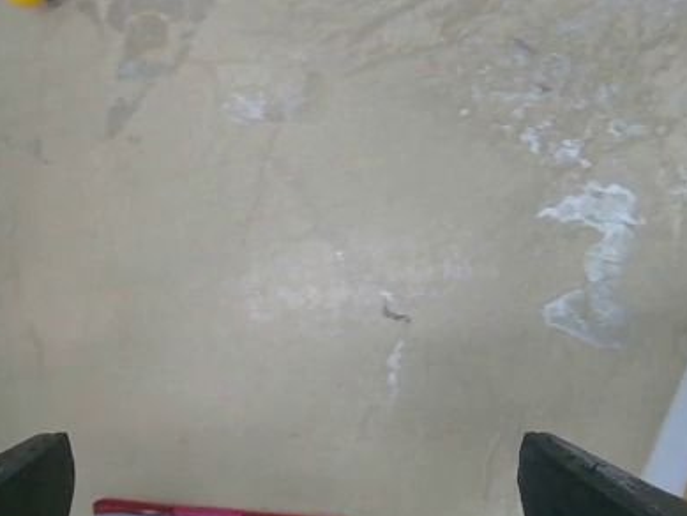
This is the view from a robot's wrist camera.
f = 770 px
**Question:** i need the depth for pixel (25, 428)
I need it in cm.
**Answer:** 43.6 cm

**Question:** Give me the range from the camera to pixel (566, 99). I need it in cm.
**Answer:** 28.4 cm

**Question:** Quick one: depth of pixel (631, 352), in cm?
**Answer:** 27.6 cm

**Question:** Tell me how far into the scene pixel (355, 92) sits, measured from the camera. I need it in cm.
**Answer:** 32.4 cm

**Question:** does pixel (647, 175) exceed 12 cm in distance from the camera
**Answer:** yes

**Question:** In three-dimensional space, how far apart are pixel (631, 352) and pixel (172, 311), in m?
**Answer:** 0.214 m

